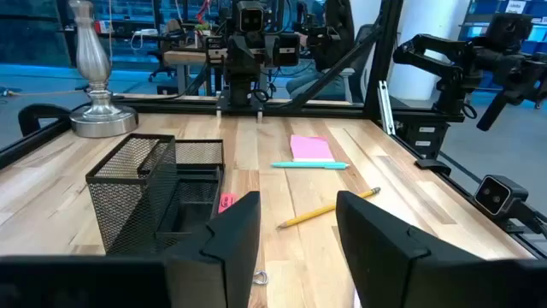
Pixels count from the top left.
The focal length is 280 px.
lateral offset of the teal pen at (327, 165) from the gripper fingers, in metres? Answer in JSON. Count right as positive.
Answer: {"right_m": 0.082}
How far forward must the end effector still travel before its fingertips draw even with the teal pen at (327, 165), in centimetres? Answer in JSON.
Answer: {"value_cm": 36.8}
